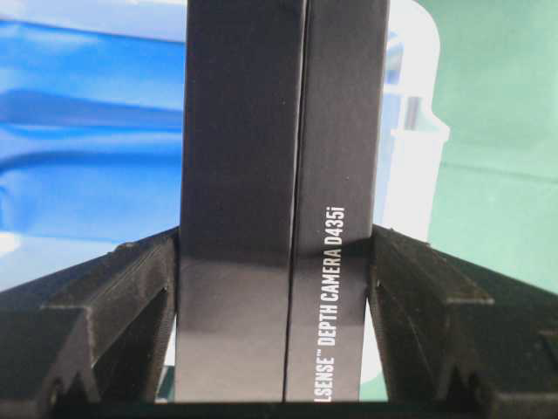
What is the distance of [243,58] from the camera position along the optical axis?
0.134 meters

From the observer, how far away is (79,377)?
92mm

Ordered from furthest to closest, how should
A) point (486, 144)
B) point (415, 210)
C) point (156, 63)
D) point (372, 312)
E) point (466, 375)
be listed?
point (486, 144) → point (156, 63) → point (415, 210) → point (372, 312) → point (466, 375)

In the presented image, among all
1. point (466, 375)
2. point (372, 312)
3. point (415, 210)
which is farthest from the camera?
point (415, 210)

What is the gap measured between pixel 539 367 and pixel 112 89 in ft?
1.208

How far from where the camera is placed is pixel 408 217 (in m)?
0.276

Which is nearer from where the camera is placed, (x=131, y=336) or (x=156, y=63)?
(x=131, y=336)

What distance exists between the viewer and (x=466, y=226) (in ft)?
1.453

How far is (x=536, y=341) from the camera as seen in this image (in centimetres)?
8.4

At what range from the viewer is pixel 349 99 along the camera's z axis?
0.137 meters

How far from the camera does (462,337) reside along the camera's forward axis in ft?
0.294

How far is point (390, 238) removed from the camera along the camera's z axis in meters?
0.137

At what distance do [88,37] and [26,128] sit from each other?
0.259 feet

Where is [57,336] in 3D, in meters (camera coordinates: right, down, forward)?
(-0.032, 0.018, 0.083)

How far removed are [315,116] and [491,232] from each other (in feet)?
1.136

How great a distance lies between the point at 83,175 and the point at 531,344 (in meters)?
0.374

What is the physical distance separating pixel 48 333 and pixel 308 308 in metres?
0.079

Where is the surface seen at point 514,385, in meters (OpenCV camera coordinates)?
(0.033, 0.023, 0.078)

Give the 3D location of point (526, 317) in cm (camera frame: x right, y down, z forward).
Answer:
(4.1, 1.7, 9.3)

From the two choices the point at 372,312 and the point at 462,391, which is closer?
the point at 462,391

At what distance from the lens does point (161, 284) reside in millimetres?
131

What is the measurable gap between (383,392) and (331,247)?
0.362 metres

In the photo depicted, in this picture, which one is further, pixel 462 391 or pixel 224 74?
pixel 224 74
